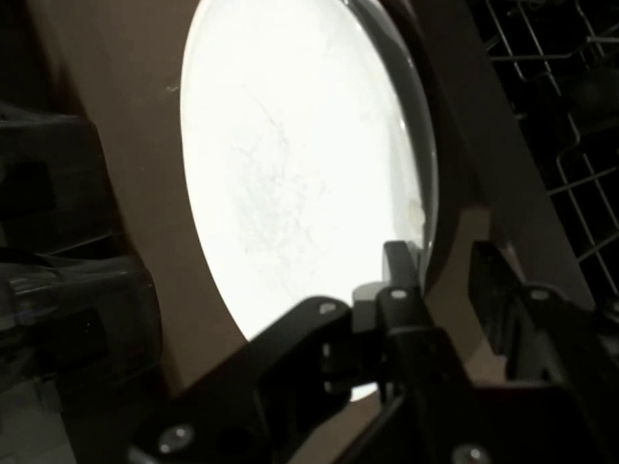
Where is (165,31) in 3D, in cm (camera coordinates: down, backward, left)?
(-14.9, -37.8, 10.6)

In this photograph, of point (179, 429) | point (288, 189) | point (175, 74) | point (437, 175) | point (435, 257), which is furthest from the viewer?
point (175, 74)

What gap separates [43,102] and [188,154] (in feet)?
1.70

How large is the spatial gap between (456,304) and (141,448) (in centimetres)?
15.9

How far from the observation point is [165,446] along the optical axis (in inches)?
3.21

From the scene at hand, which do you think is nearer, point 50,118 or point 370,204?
point 370,204

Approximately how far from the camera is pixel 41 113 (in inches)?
22.81

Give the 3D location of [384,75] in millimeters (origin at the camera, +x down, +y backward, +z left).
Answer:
(-59, -184, -28)

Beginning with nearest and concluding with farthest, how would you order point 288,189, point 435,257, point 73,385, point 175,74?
1. point 435,257
2. point 288,189
3. point 175,74
4. point 73,385

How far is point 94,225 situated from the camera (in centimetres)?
62.1

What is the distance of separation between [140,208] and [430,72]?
41.0 centimetres

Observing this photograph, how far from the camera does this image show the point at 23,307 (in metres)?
0.52

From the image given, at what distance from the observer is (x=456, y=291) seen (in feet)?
0.69

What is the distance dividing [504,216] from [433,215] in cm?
2.8

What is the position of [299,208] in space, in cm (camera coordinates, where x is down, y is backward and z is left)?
(-1.2, -24.7, 0.5)

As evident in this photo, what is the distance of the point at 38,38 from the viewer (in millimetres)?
697

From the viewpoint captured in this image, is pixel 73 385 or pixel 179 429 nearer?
pixel 179 429

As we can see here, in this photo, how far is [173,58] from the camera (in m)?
0.38

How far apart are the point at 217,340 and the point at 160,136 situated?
0.19 metres

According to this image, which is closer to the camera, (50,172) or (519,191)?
(519,191)

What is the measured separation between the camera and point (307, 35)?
21.2 centimetres

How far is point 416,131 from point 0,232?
54.1cm

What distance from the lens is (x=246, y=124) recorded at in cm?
26.7
